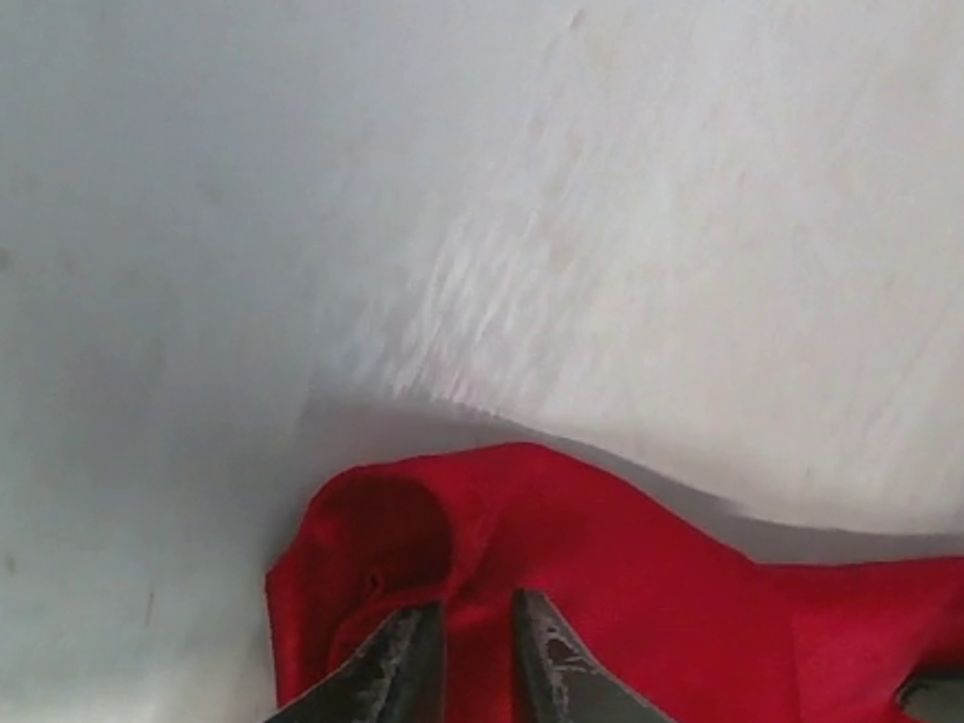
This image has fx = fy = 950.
Q1. What is the current distance between the fingertips and the red cloth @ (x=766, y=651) in centimetres? Just the number.
A1. 9.8

